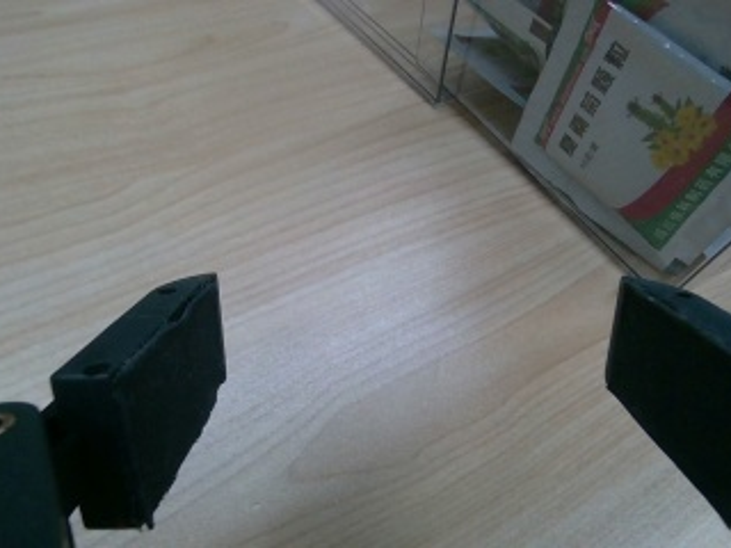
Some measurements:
- Depth comparison between the spot at pixel [325, 501] and the spot at pixel [238, 256]: which is farther?
- the spot at pixel [238, 256]
- Could you estimate how far the spot at pixel [592, 492] is from the camera in mm?
- 137 mm
- I'd like the distance from the camera to the spot at pixel [526, 405]. Use mm.
- 151 mm
- Where along the depth axis is the spot at pixel [467, 473], counting from the camera in mm?
- 137 mm
